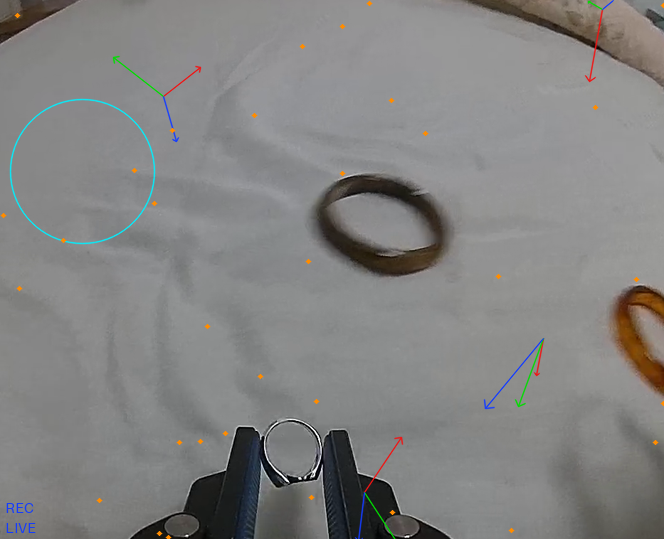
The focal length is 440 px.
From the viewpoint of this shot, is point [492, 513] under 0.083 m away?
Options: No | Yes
No
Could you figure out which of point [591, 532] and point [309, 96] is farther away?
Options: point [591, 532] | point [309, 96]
point [309, 96]
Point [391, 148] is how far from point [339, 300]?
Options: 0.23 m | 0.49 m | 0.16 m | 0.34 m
0.16 m
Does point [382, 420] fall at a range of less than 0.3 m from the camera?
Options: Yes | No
Yes
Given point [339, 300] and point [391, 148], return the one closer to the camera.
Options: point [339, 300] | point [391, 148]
point [339, 300]
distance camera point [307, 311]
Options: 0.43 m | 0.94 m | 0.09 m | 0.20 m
0.20 m
